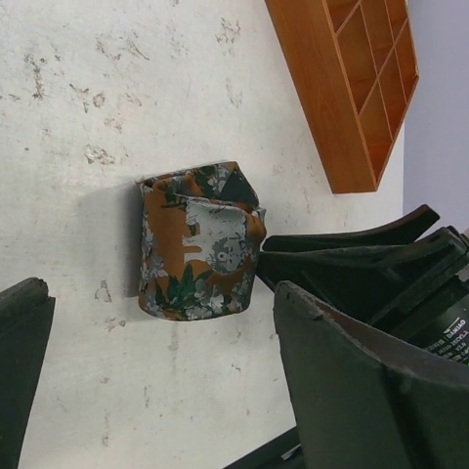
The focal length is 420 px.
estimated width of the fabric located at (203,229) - 7.4 centimeters
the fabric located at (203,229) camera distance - 23.1 centimeters
